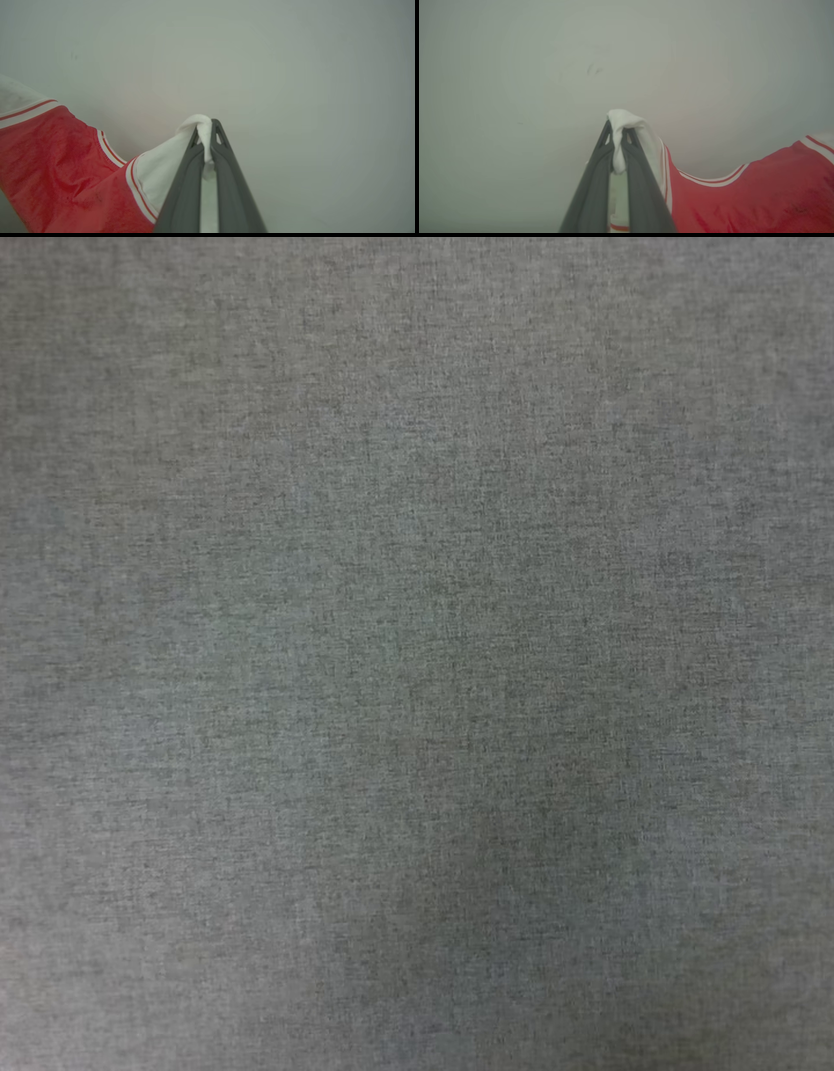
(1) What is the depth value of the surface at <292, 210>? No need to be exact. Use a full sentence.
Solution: In camera coordinates, the surface at <292, 210> has a depth of 32 cm.
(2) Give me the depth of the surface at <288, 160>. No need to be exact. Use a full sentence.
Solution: The surface at <288, 160> lies at roughly 28 cm from the camera.
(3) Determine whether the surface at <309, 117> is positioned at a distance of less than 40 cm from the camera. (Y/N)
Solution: Y
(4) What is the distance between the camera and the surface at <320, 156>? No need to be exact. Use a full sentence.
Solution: The surface at <320, 156> has a depth from the camera of 27 cm.
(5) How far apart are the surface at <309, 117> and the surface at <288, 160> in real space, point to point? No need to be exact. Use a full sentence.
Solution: Measured in 3D, the distance from the surface at <309, 117> to the surface at <288, 160> is 9 cm.
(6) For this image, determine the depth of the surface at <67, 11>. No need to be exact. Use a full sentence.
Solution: The surface at <67, 11> appears at a camera distance of 27 cm.
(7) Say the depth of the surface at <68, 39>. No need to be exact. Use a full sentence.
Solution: The estimated depth of the surface at <68, 39> from the camera is 29 cm.
